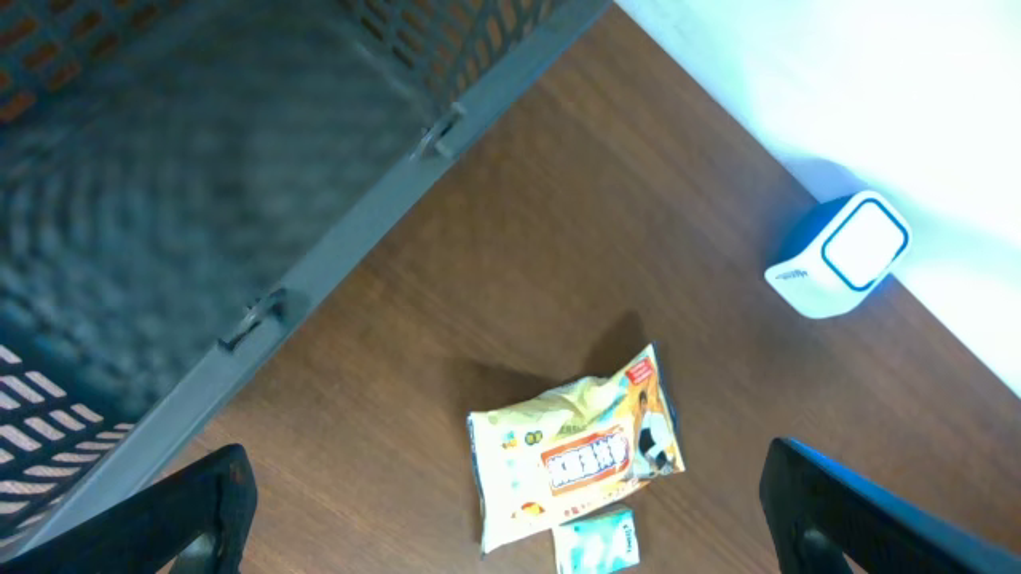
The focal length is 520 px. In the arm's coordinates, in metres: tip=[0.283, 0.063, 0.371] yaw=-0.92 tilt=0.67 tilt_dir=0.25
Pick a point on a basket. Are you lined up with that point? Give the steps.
Basket: pixel (232, 129)
Spot straight below the gripper: (380, 390)
Offset right in the picture ~ -0.132 m
Offset up in the picture ~ 0.214 m
Picture right, in the arm's axes = (cos(yaw), sin(yaw)) = (cos(-0.92), sin(-0.92)) = (0.606, -0.796)
Picture up, in the arm's axes = (-sin(yaw), cos(yaw)) = (0.796, 0.606)
Move = offset right * picture right + offset up * picture up = -0.132 * (0.606, -0.796) + 0.214 * (0.796, 0.606) = (0.090, 0.235) m
Goal = tip + move = (0.283, 0.063) + (0.090, 0.235) = (0.373, 0.298) m
Distance to move = sqrt(0.090**2 + 0.235**2) = 0.252 m
Lined up (within 0.02 m)? 0.252 >= 0.02, so no
